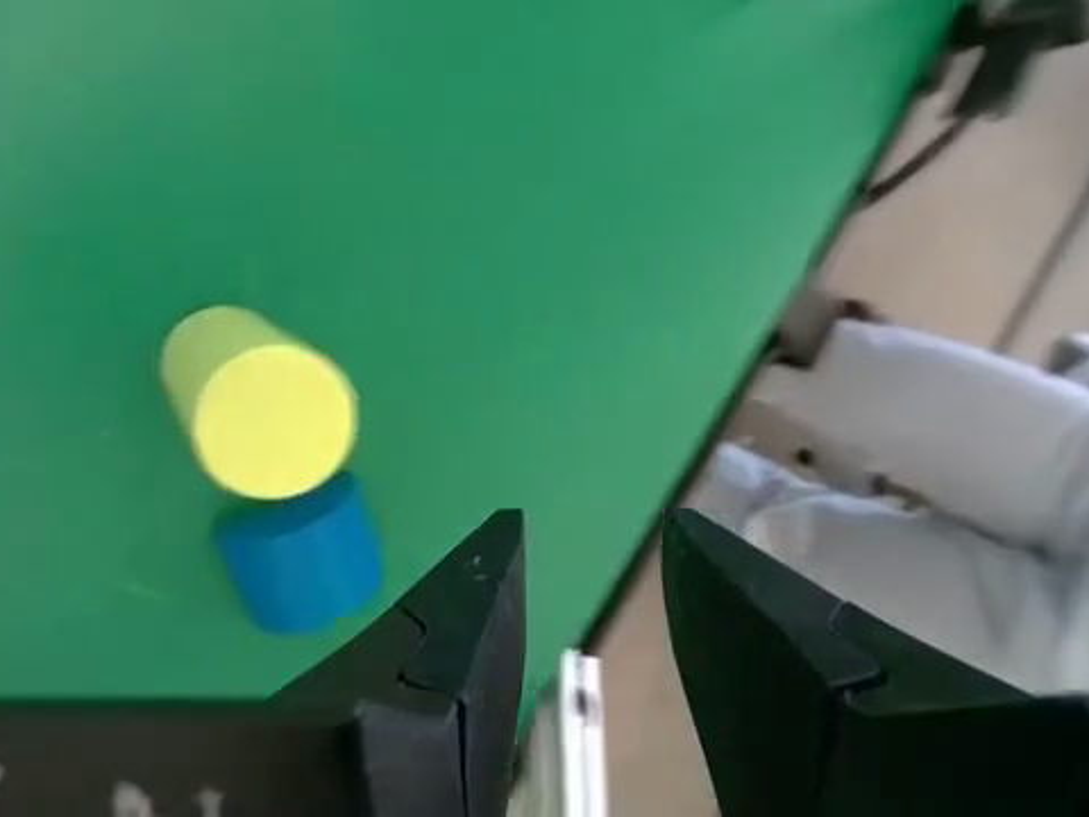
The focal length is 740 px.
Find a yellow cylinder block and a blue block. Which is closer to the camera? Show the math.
Yellow cylinder block: at (264, 407), depth ≈ 12.7 cm
Blue block: at (302, 552), depth ≈ 17.8 cm
Compare the depths: 12.7 < 17.8
Answer: yellow cylinder block
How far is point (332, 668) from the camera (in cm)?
6.0
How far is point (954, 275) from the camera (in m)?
1.680
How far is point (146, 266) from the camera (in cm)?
16.4
